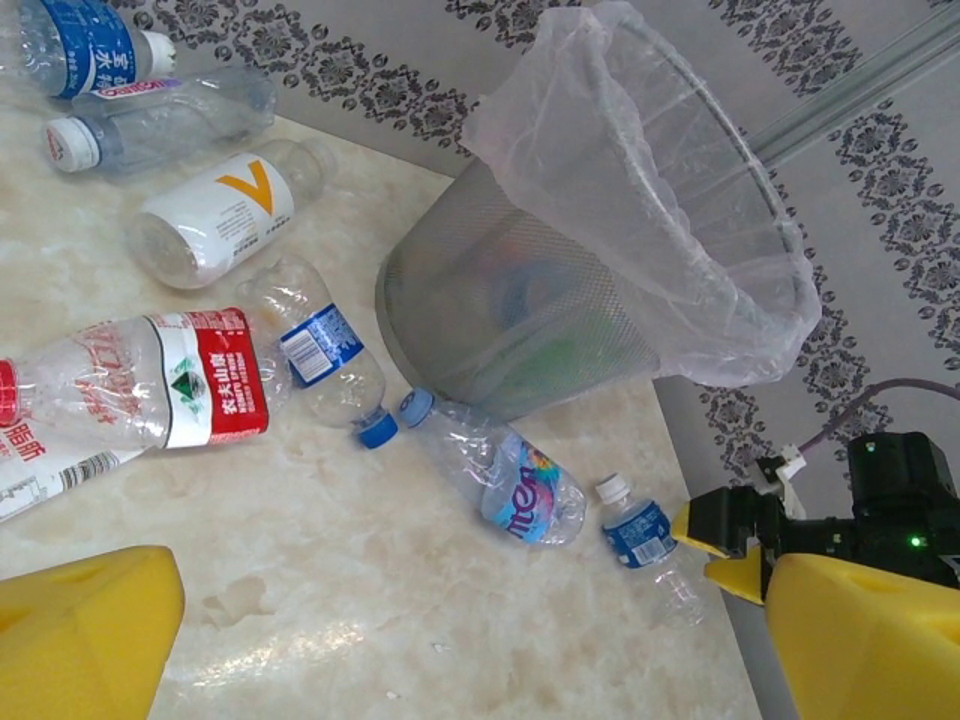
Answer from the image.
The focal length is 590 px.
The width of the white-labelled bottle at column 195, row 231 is 64 mm.
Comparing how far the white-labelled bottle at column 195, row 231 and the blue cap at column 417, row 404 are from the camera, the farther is the blue cap.
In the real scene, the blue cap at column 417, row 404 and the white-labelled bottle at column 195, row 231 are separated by 204 mm, point to point.
